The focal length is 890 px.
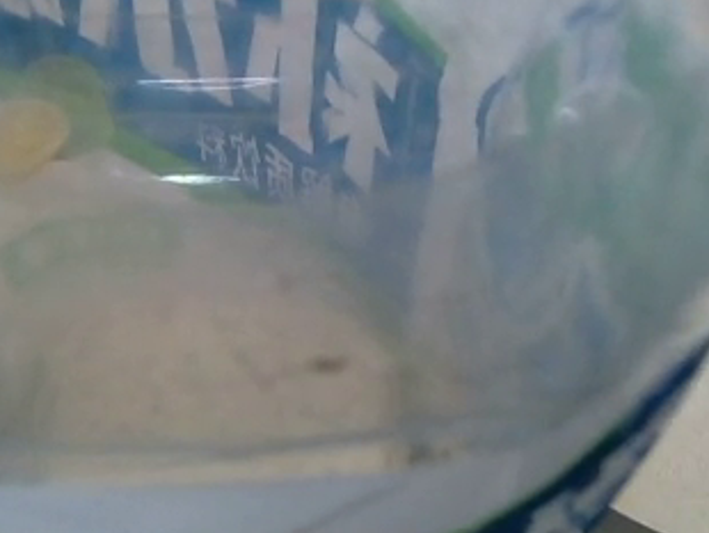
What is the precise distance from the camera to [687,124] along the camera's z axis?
25.6cm

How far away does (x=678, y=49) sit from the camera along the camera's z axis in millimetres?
263

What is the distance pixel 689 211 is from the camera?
0.827 ft

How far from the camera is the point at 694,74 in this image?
0.854ft
